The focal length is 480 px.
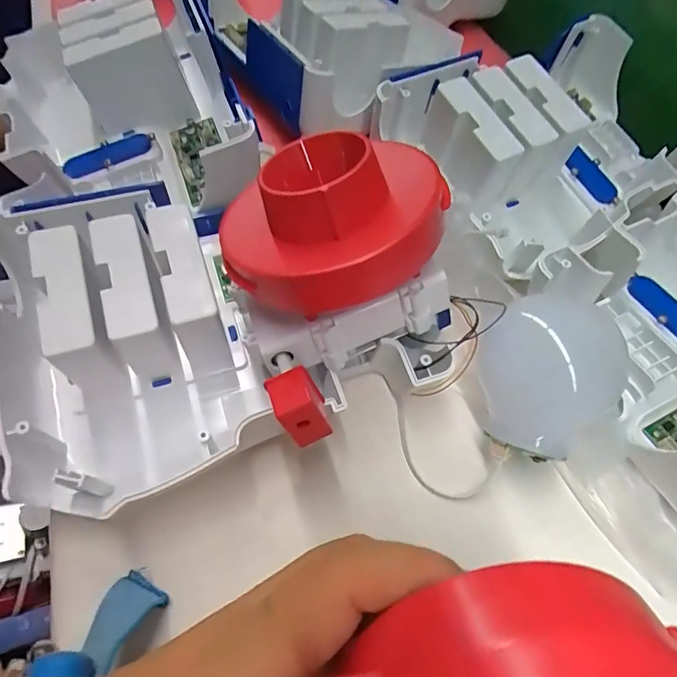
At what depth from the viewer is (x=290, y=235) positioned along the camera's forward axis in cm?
17.5

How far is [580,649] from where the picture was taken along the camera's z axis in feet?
0.319

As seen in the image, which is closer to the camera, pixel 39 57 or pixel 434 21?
pixel 39 57

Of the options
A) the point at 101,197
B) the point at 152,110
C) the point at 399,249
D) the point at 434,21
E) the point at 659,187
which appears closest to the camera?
the point at 399,249

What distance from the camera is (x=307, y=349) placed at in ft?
0.635

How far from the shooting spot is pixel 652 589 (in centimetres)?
19.7

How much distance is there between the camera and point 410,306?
194 millimetres

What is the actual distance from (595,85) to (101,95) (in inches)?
15.78

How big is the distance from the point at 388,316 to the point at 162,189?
0.134m

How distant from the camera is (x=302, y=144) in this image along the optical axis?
0.605 feet

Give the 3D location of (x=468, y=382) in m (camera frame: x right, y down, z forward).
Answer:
(0.065, 0.022, 0.242)

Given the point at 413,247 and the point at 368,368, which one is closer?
the point at 413,247

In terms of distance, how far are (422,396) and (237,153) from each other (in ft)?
0.507

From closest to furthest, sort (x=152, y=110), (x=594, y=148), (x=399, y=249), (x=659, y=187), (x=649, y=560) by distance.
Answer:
(x=399, y=249)
(x=649, y=560)
(x=659, y=187)
(x=594, y=148)
(x=152, y=110)

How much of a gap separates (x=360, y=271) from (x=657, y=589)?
178mm

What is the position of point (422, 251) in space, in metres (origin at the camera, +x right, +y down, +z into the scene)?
(0.030, -0.031, 0.172)

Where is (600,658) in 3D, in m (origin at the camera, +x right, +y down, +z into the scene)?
(0.053, 0.064, 0.097)

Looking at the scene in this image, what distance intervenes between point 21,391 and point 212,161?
0.147 metres

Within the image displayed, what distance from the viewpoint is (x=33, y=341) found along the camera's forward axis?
0.220 metres

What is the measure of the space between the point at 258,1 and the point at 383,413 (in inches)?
17.47

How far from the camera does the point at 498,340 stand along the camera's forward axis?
21.3cm

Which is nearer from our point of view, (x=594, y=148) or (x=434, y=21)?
(x=594, y=148)

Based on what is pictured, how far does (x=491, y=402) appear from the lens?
0.698 feet
